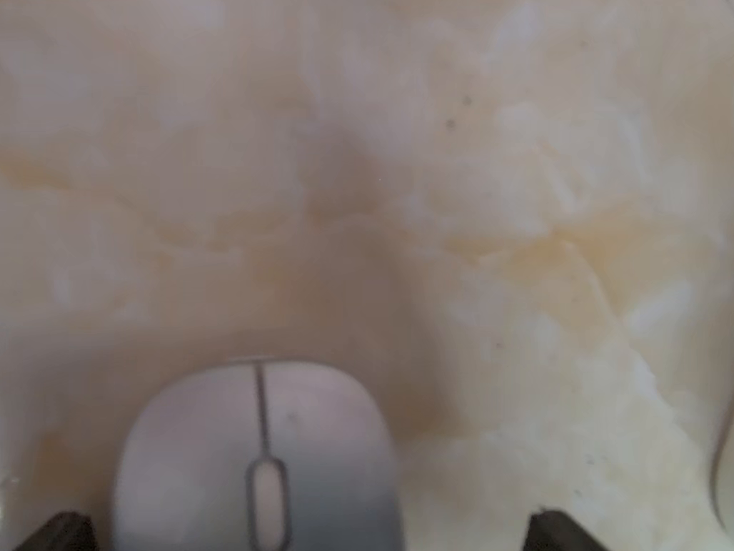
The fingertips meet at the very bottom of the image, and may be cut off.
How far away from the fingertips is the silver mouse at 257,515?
0.6 in.
